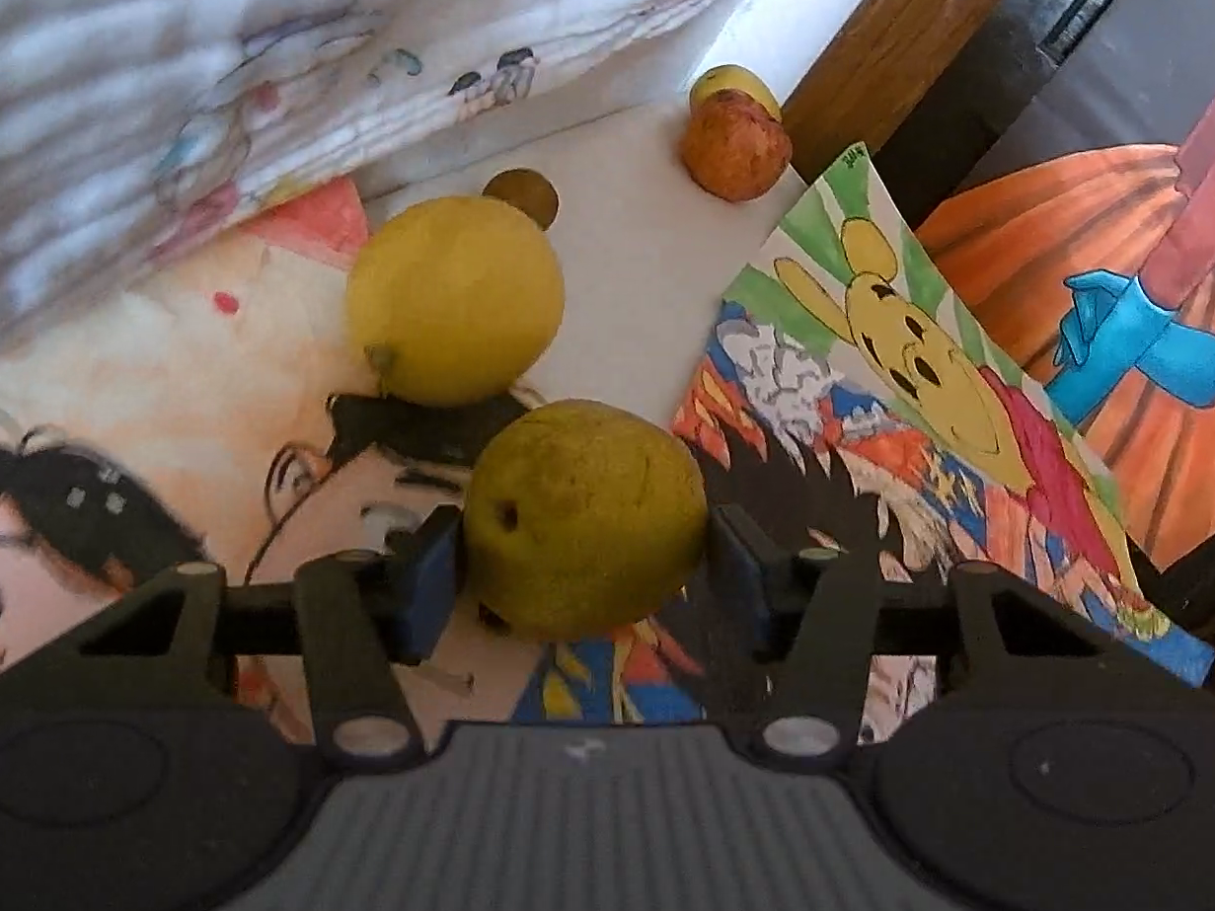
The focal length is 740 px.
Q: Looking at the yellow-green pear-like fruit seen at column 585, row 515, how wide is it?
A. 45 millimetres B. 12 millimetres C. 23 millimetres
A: A
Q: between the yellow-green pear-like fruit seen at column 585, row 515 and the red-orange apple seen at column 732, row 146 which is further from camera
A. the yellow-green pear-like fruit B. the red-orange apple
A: B
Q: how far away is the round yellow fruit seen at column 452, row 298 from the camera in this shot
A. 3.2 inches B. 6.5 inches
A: B
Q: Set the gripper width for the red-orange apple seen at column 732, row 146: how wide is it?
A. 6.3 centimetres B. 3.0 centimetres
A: A
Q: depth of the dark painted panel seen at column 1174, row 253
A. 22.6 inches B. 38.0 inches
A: A
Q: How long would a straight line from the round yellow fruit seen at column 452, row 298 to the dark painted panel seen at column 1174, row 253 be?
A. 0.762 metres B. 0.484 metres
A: A
